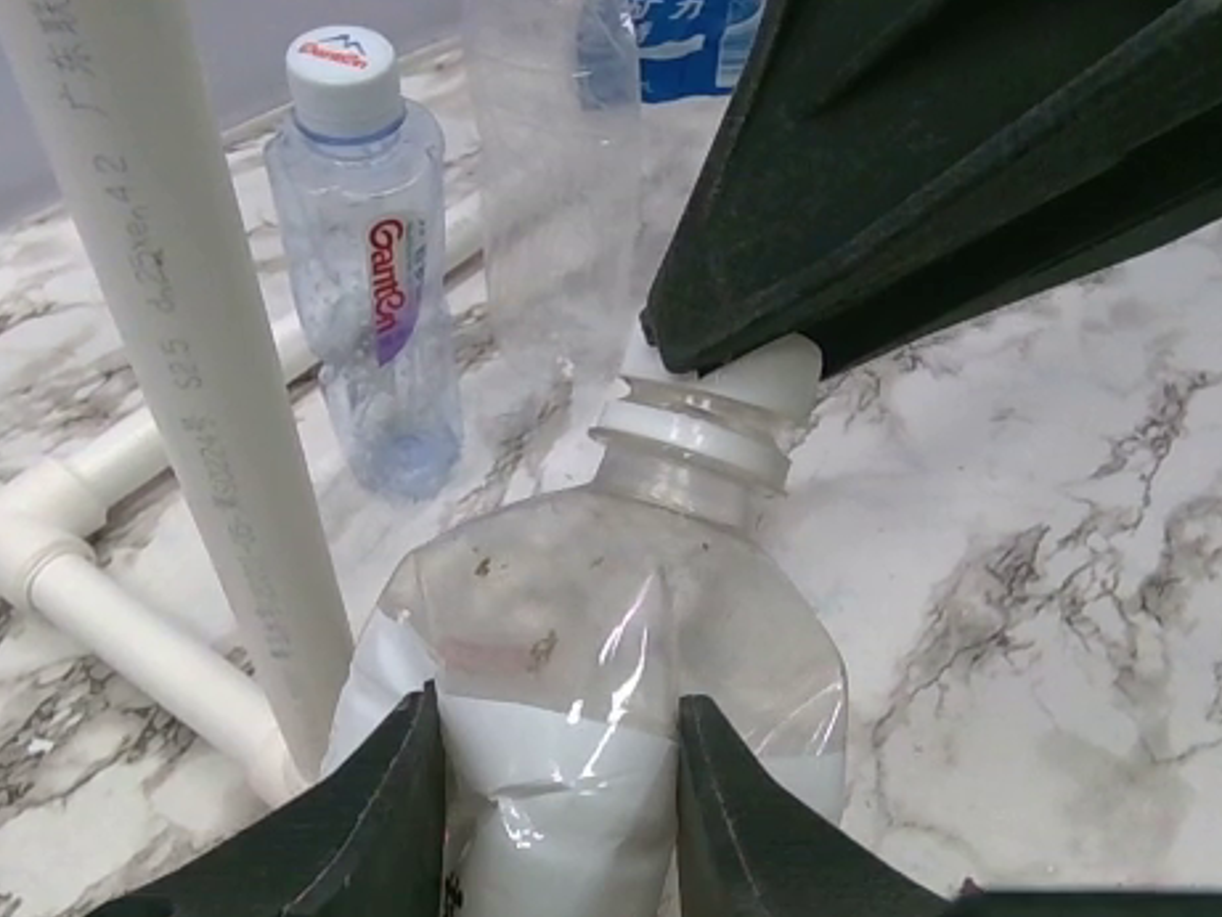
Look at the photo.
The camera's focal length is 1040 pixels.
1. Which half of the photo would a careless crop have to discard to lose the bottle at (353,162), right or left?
left
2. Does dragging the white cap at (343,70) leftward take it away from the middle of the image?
yes
